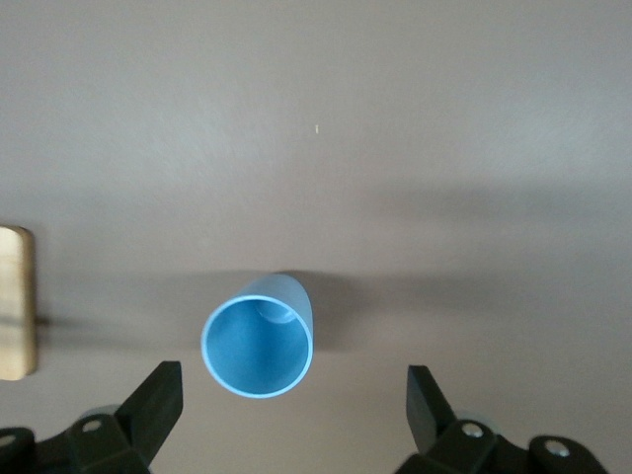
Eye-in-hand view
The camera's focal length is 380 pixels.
### Depth of the spot at pixel <37, 62> from the viewer in m? Just the number.
0.344

### Range to the spot at pixel <321, 95> in m? Just the number.
0.338

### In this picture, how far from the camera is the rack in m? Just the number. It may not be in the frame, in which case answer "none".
none

### Is the cup out past 0.14 meters from the camera? It may not be in the frame, in which case answer "none".
Yes

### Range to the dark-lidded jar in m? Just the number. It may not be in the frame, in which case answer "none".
none

